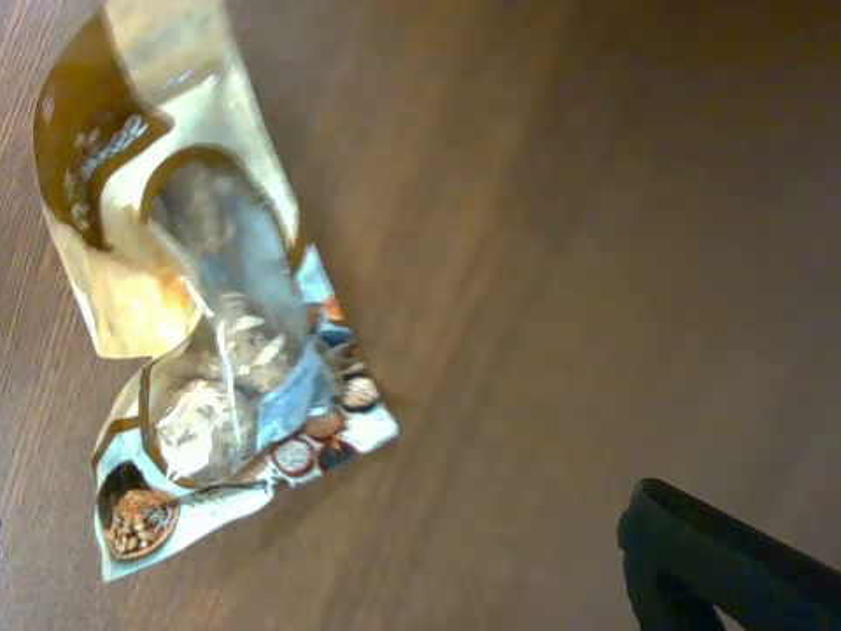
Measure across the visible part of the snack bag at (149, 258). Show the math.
Real span ~ 18.3 cm
Opposite edges: (65, 54), (253, 510)
Apparent span = sqrt((253 - 65)**2 + (510 - 54)**2) = 493 px
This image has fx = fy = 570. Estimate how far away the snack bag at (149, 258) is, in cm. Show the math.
Depth = focal length * real span / apparent span = 570 * 18.3 / 493 = 21.2 cm
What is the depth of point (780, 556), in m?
0.07
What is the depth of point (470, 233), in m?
0.29
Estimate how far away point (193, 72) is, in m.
0.23
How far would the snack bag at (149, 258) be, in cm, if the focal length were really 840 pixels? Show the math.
Depth = focal length * real span / apparent span = 840 * 18.3 / 493 = 31.2 cm
